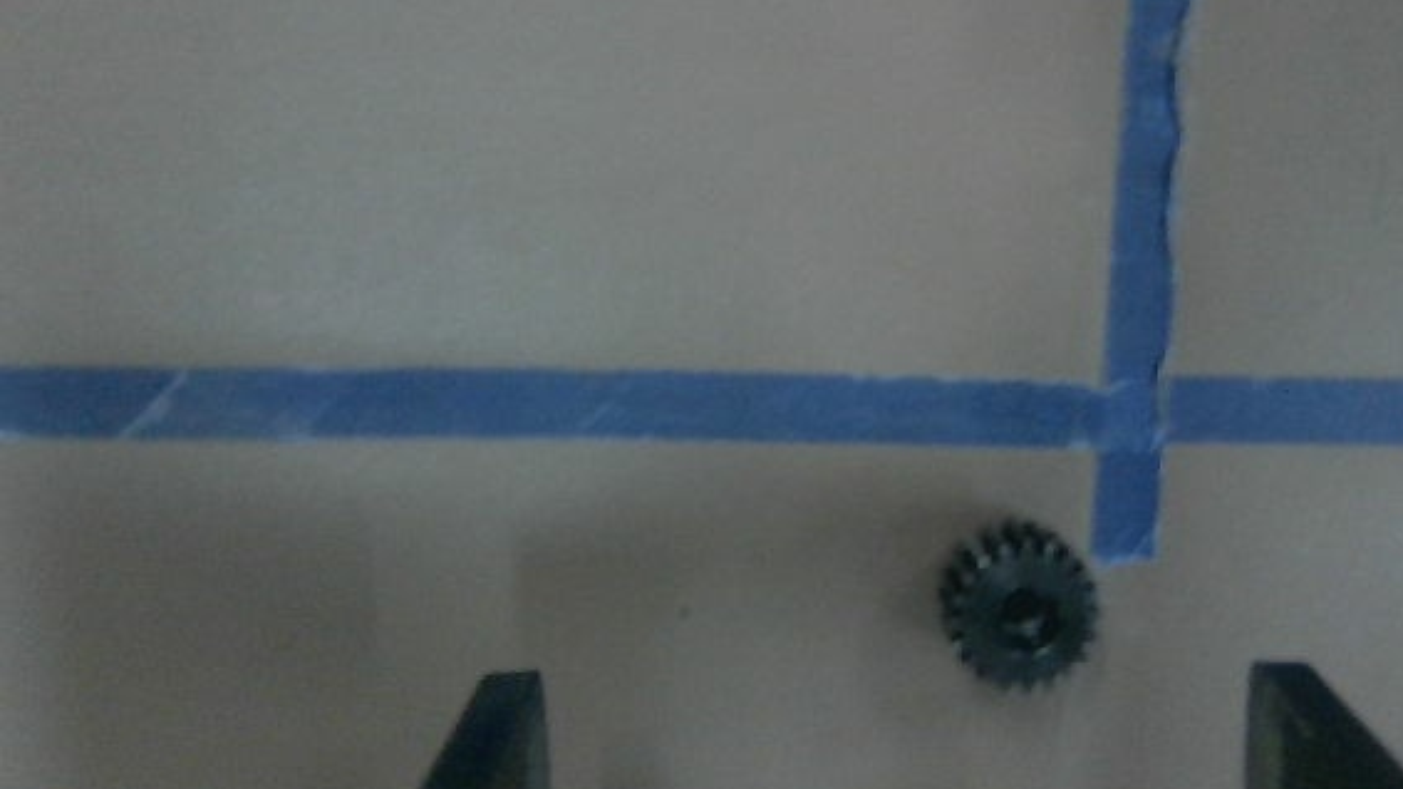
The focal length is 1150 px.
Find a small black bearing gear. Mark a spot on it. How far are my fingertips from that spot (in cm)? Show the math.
Where the fingertips would meet: pixel (889, 687), depth ≈ 16.0 cm
Small black bearing gear: pixel (1017, 594), depth ≈ 16.8 cm
Forward = object depth − fingertip depth = 16.8 − 16.0 = 0.8 cm
Right of the fingertips ≈ 1.9 cm
Down from the fingertips ≈ -1.1 cm
Distance = √(forward² + right² + down²) = √(0.8² + 1.9² + (-1.1)²) = 2.3 cm
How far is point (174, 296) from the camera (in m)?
0.162
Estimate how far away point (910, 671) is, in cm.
17.2
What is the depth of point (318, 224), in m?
0.162
